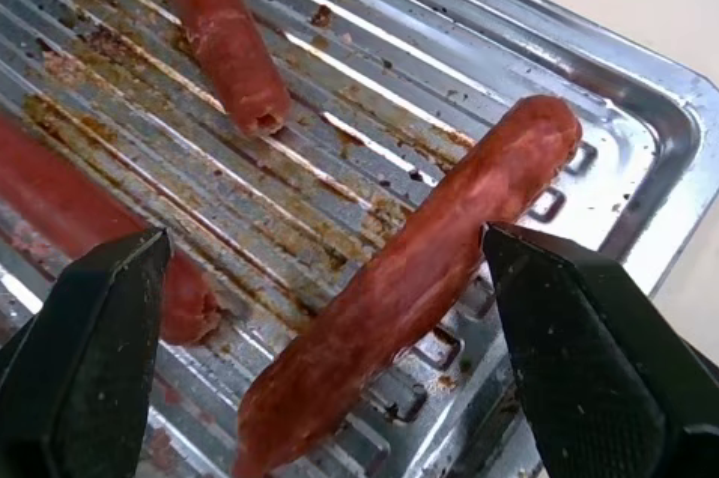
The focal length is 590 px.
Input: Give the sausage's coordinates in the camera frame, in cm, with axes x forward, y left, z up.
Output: (11.9, -1.9, -2.0)
